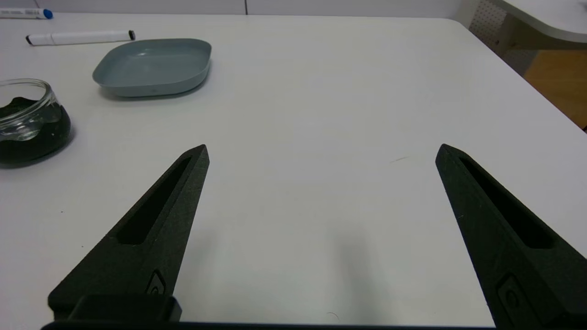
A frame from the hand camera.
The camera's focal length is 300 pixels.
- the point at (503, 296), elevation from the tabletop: 4 in
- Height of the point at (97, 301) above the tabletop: 5 in
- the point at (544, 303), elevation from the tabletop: 5 in
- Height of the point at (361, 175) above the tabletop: 0 in
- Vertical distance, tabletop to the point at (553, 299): 5 in
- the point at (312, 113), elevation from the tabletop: 0 in
